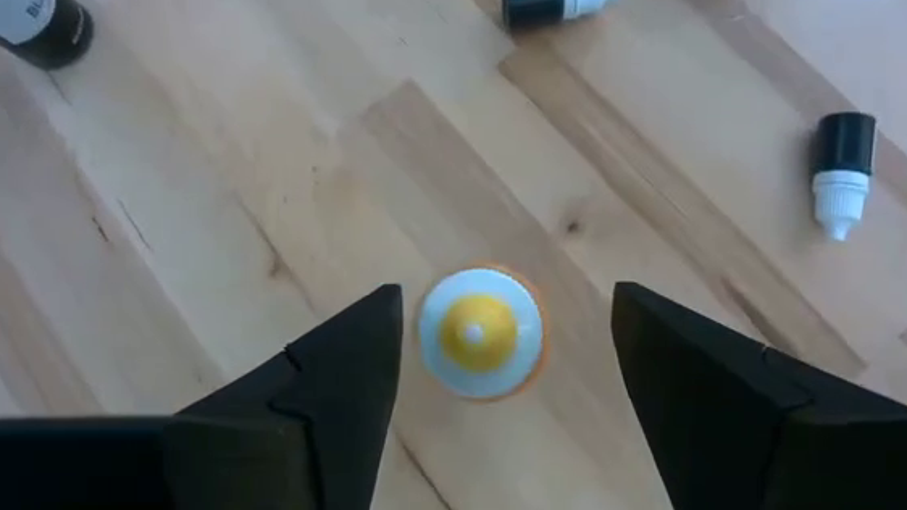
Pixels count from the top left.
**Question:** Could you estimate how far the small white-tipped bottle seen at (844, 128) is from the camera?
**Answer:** Around 19.5 cm.

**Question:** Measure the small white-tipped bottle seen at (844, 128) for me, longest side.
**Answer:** Around 4.7 cm.

